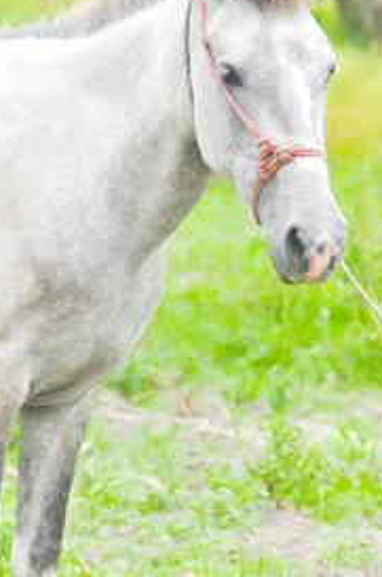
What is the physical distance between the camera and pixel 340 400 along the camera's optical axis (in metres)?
8.14

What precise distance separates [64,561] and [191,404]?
2185 millimetres

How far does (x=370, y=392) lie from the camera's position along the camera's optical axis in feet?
27.4

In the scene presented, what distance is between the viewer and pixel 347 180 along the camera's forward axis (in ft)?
35.9

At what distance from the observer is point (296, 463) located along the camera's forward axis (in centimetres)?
691

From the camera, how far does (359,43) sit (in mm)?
18106

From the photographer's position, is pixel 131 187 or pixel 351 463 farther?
pixel 351 463

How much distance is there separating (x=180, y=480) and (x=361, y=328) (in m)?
1.94

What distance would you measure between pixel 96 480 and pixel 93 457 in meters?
0.30

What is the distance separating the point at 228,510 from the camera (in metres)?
6.66

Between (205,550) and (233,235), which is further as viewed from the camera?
(233,235)

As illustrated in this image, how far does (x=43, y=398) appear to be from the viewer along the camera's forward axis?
15.4ft

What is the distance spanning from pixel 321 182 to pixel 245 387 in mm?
4277

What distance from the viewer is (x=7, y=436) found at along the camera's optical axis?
4478 millimetres

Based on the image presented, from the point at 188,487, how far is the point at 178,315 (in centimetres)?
227

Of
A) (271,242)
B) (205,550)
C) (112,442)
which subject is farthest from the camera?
(112,442)

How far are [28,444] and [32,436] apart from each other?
27mm

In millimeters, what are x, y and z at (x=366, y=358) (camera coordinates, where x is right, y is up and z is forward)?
(863, -344, 8551)

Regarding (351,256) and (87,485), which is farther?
(351,256)

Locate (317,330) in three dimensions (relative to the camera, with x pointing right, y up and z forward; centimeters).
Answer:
(65, -22, 889)

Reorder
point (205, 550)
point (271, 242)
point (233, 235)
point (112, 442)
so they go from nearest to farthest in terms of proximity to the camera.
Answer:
point (271, 242)
point (205, 550)
point (112, 442)
point (233, 235)

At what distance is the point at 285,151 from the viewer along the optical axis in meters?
4.06

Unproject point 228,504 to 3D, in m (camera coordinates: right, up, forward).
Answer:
(0.15, -0.83, 6.67)
